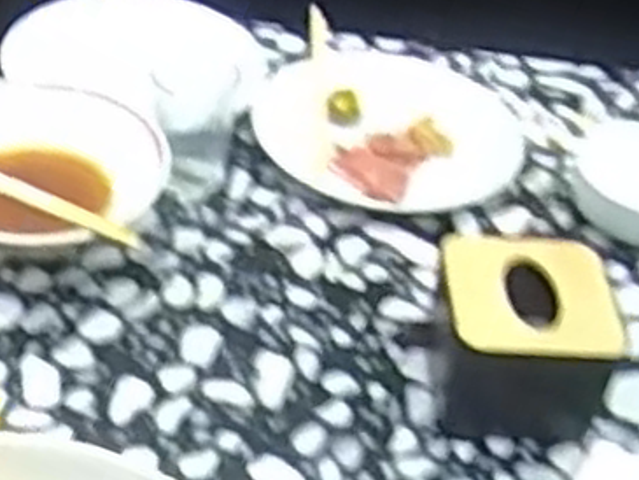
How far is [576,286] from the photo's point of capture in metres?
0.829

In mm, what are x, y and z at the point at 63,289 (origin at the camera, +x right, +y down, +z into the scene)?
(-184, 36, 894)

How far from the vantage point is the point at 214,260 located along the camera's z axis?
93.6cm

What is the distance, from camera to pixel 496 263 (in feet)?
2.724

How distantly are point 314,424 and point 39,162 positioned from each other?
310 mm

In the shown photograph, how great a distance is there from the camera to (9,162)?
37.54 inches

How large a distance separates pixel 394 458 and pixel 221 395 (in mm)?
122

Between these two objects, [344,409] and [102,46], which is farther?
[102,46]

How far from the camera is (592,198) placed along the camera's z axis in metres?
1.015

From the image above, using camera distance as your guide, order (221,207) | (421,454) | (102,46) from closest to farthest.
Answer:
1. (421,454)
2. (221,207)
3. (102,46)

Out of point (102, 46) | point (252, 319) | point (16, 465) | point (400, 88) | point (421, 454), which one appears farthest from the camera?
point (102, 46)

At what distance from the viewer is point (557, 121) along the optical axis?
1137mm

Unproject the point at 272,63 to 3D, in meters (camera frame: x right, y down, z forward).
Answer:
(-0.044, -0.164, 1.173)

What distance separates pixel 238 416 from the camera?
0.814 meters

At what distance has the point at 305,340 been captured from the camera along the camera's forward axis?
875mm

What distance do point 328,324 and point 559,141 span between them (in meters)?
0.330

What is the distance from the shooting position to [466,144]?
3.594ft

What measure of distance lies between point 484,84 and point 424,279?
0.274 meters

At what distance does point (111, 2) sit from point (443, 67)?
1.079 feet

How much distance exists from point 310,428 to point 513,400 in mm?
161

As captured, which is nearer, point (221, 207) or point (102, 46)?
point (221, 207)

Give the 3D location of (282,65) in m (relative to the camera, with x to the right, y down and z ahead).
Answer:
(-0.035, -0.163, 1.175)

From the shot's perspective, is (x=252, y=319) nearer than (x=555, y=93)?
Yes
